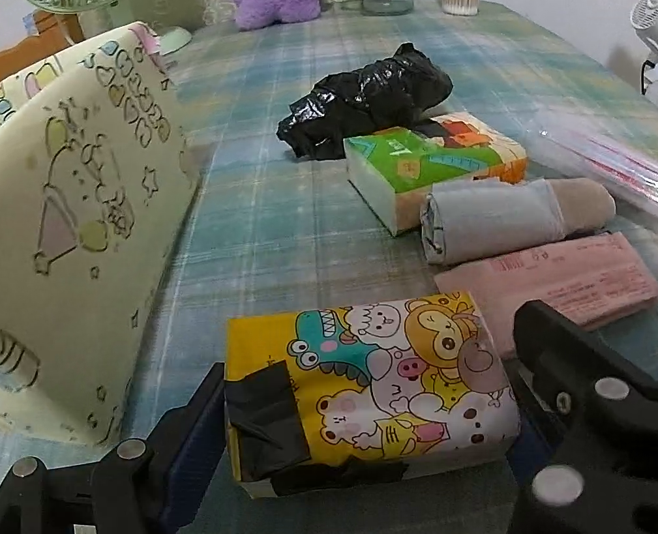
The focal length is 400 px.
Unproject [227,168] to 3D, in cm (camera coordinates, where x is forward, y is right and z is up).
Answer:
(22.4, -5.9, 5.7)

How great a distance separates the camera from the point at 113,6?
0.42 meters

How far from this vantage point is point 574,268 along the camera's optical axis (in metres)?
0.13

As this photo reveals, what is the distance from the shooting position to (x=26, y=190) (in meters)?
0.08

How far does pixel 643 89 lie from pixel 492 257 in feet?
2.13

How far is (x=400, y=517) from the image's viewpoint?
95 mm

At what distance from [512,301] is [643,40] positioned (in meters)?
0.66

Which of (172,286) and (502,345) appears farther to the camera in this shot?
(172,286)

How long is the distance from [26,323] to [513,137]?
0.813 ft

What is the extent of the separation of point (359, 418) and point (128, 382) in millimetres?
89

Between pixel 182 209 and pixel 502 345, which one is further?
pixel 182 209

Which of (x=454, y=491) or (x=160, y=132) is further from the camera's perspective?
(x=160, y=132)

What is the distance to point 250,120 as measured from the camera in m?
0.26

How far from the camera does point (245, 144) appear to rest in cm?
24.1

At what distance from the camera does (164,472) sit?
0.07 meters

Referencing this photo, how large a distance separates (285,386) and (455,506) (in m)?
0.06

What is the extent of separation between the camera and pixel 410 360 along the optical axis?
0.10 m

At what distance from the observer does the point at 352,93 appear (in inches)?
7.42

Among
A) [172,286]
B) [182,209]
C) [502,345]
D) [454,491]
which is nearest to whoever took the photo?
[454,491]

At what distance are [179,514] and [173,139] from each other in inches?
6.41

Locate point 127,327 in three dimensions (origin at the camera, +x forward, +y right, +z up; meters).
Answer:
(0.131, -0.073, -0.022)

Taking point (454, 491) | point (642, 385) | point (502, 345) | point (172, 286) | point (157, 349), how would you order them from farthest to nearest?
point (172, 286) > point (157, 349) > point (502, 345) > point (454, 491) > point (642, 385)

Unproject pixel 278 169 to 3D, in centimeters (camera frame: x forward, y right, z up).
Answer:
(21.6, -2.8, 5.4)
